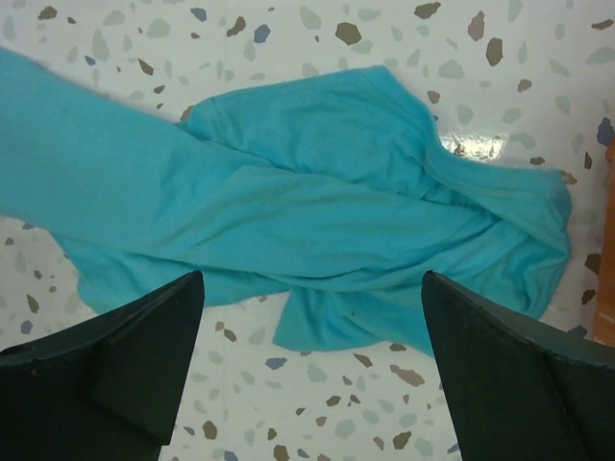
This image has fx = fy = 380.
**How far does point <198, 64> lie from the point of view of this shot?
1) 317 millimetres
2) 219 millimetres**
1

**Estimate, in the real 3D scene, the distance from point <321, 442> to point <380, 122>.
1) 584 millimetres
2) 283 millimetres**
2

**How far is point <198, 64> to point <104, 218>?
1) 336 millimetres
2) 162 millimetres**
2

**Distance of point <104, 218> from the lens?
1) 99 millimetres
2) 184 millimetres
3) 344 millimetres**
3

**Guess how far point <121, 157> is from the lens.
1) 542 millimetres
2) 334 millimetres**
2

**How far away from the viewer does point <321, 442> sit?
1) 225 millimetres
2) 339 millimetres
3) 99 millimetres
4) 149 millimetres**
2

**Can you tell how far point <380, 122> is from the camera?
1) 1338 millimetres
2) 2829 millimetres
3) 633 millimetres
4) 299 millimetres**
4

